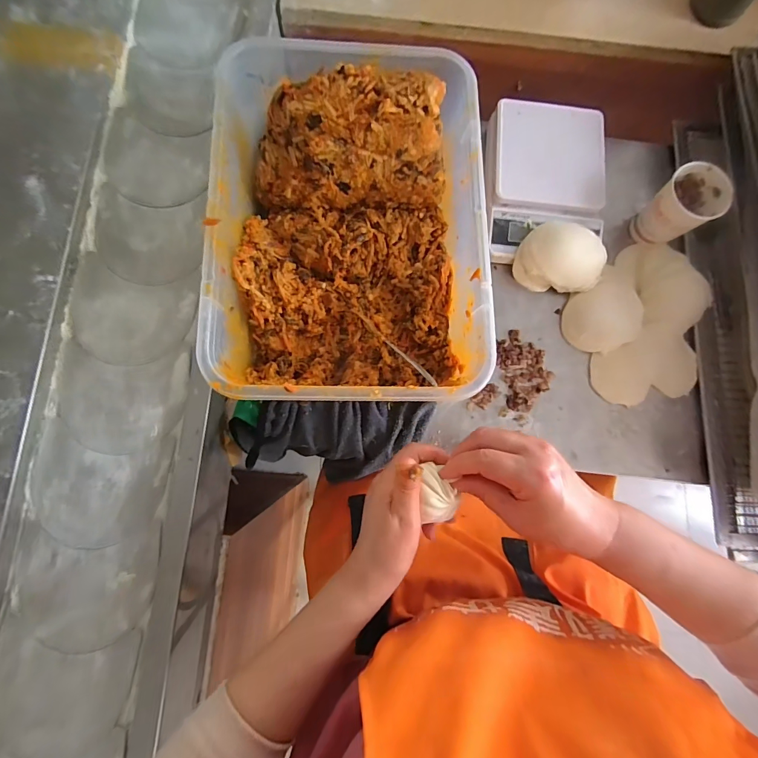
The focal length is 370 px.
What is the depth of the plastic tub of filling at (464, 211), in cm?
39.3
